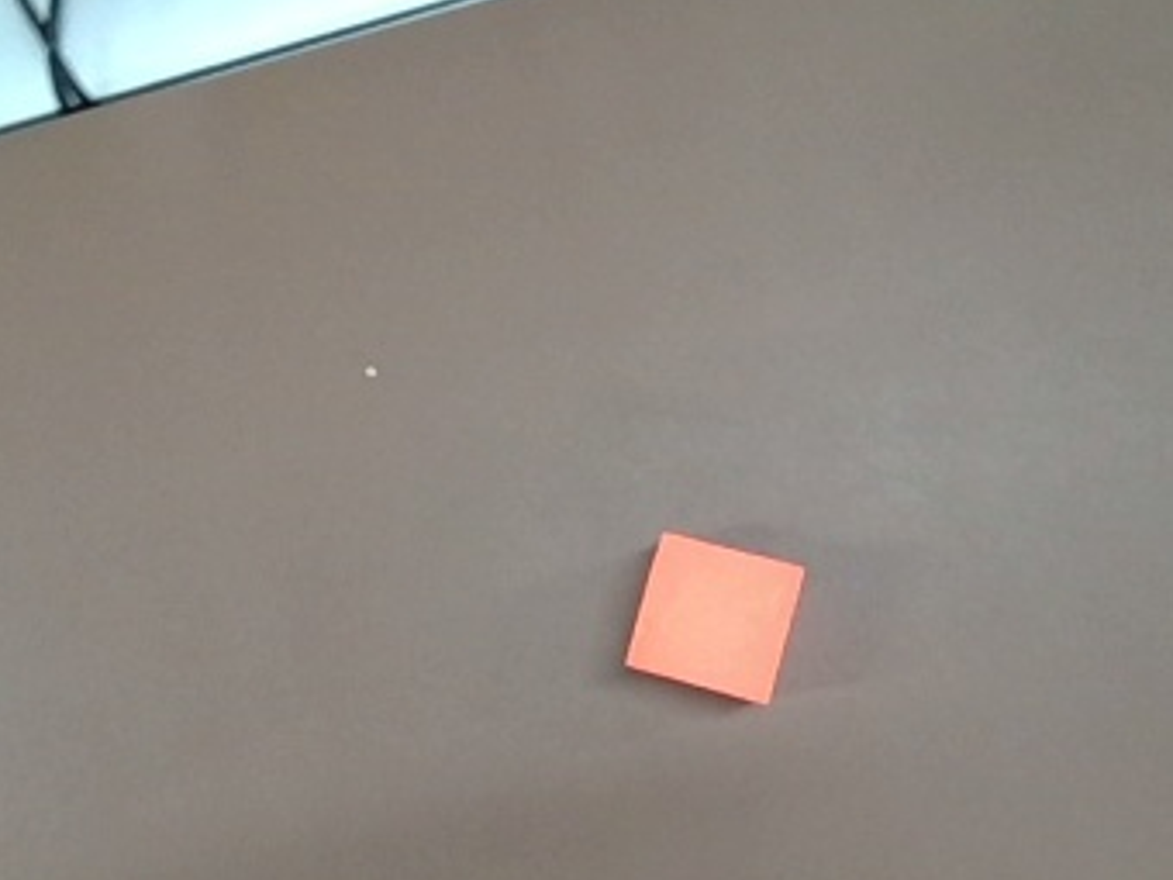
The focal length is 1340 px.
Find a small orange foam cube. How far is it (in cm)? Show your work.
Position in the image: (719, 605)
Opposite edges: (642, 598), (786, 636)
Apparent size = √((786 - 642)² + (636 - 598)²) = 149 px
True size ≈ 6.2 cm
Distance = focal length · true size / apparent size = 1340 · 6.2 / 149 = 55.8 cm
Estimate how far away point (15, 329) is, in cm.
65.6
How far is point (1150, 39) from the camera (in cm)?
60.5
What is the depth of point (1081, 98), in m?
0.607
